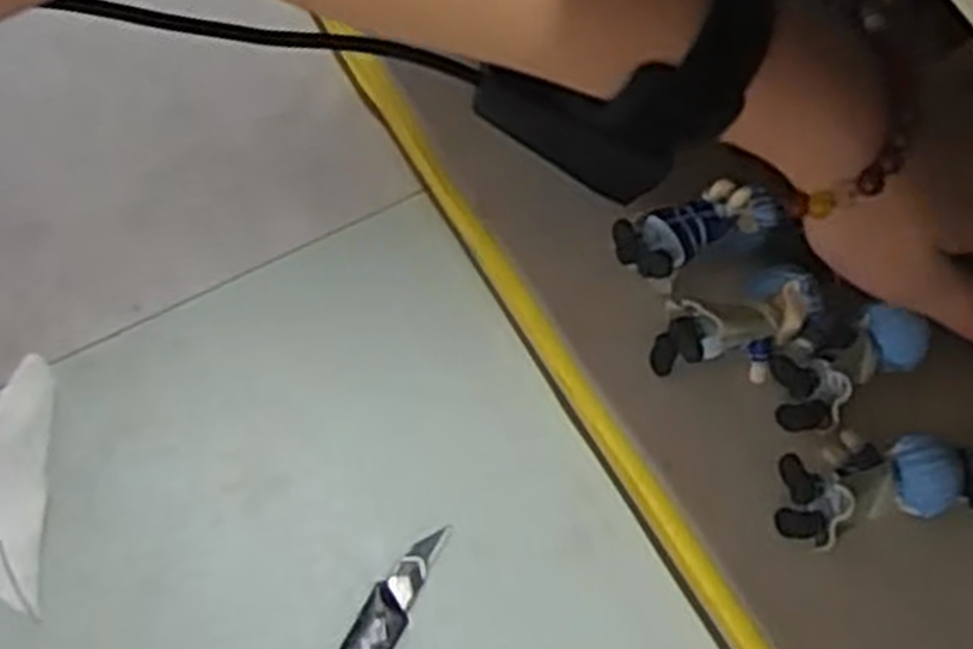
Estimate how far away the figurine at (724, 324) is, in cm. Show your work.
Endpoints: (665, 305), (822, 305)
True size: about 5.3 cm
Size in pixels = 822 - 665 = 157 px
Focal length: about 1090 px
Distance = focal length * true size / size in pixels = 1090 * 5.3 / 157 = 36.8 cm
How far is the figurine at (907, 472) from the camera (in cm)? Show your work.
Endpoints: (774, 514), (964, 487)
True size: about 6.3 cm
Size in pixels = sqrt((964 - 774)^2 + (514 - 487)^2) = 192 px
Distance = focal length * true size / size in pixels = 1090 * 6.3 / 192 = 35.8 cm
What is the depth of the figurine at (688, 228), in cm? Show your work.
Endpoints: (617, 258), (775, 196)
True size: about 6.1 cm
Size in pixels = sqrt((775 - 617)^2 + (258 - 196)^2) = 170 px
Distance = focal length * true size / size in pixels = 1090 * 6.1 / 170 = 39.1 cm
